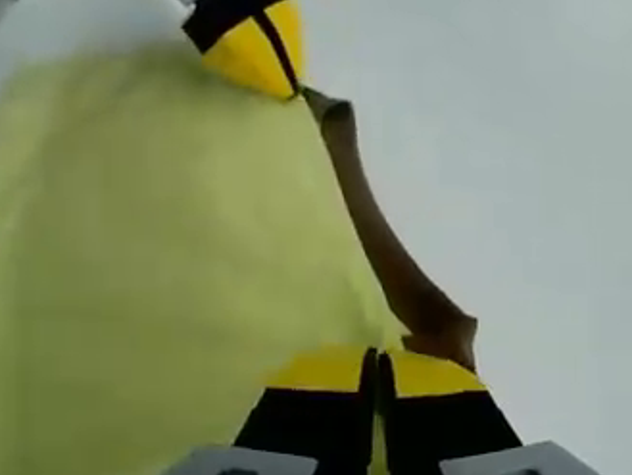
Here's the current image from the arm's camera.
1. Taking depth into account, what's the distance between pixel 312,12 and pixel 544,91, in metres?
The distance is about 0.175 m.
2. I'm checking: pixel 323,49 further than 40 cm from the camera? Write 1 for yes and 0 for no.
0
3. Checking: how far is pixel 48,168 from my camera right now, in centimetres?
Its depth is about 17.3 cm.
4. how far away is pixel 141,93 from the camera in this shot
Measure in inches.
8.0 in or so.
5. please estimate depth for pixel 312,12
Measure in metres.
Looks like 0.267 m.
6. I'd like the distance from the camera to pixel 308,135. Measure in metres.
0.182 m, roughly.
